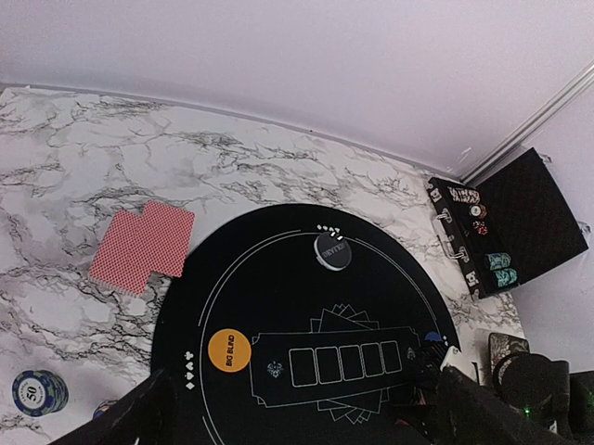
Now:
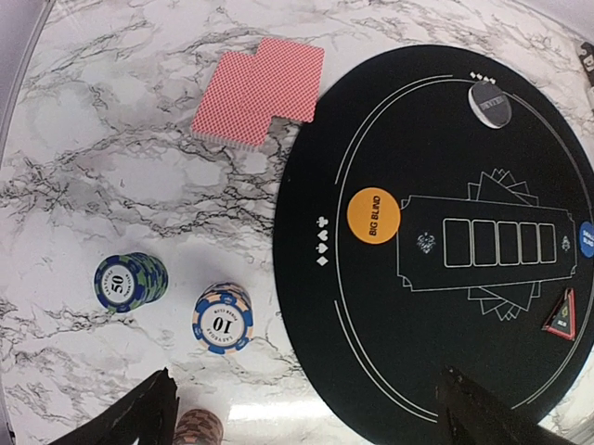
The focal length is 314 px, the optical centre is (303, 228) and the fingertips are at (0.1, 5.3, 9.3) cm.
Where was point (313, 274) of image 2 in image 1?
[183, 396]
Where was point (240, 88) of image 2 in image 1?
[128, 244]
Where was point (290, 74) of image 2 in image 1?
[166, 235]
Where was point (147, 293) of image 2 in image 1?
[54, 403]
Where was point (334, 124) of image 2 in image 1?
[199, 277]
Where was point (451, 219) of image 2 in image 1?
[296, 349]
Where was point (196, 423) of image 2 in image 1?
out of view
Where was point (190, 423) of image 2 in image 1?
out of view
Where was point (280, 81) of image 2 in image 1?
[158, 241]
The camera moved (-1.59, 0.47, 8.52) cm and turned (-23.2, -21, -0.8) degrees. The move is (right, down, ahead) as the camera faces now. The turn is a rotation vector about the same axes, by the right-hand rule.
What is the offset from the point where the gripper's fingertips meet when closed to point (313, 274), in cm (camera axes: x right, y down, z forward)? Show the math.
Match in image 1: (183, 396)
Lens distortion: too large to triangulate
Estimated depth ≈ 25.5 cm
Right of the camera = (x − centre x) × depth / focal length = (313 − 303) × 25.5 / 314 = 0.8 cm
Down from the camera = (y − centre y) × depth / focal length = (274 − 228) × 25.5 / 314 = 3.7 cm
Offset = (right, down, depth) − fingertips = (0.8, 3.7, 25.5) − (0.1, 5.3, 9.3) = (0.7, -1.6, 16.2) cm
If I closed now, would that point be between the fingertips? no
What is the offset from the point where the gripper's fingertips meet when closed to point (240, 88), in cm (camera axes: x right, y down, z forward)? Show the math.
Match in image 1: (128, 244)
Lens distortion: too large to triangulate
Estimated depth ≈ 25.4 cm
Right of the camera ≈ -5.5 cm
Down from the camera ≈ -12.4 cm
Offset = (right, down, depth) − fingertips = (-5.5, -12.4, 25.4) − (0.1, 5.3, 9.3) = (-5.6, -17.7, 16.1) cm
If I closed now, would that point be between the fingertips? no
